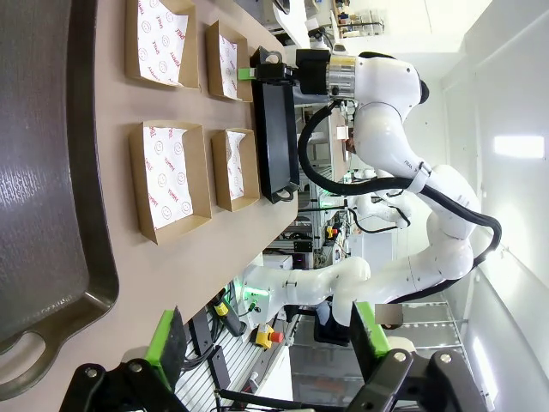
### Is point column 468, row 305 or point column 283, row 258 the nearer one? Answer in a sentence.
Point column 283, row 258 is closest.

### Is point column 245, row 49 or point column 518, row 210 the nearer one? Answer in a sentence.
Point column 245, row 49 is closest.

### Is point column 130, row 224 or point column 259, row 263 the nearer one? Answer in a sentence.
Point column 130, row 224 is closest.

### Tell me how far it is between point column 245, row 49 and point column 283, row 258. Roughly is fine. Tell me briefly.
Straight line: 2.2 m.

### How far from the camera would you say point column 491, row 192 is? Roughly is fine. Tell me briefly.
Around 2.9 m.

